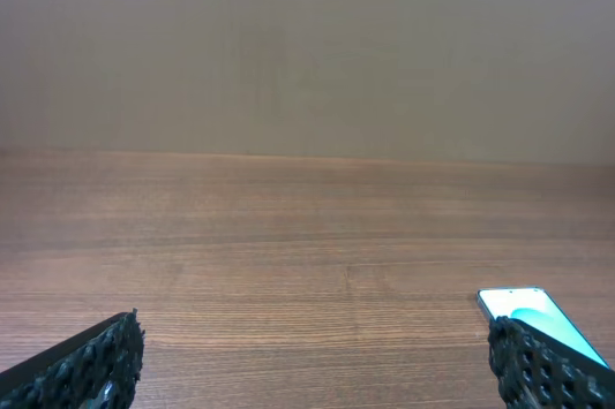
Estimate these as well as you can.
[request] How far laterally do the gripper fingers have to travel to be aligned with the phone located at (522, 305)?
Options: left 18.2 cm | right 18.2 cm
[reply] right 18.2 cm
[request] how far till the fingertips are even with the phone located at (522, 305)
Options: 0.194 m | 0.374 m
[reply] 0.194 m
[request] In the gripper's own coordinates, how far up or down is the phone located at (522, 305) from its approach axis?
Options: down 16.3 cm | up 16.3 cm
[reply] down 16.3 cm
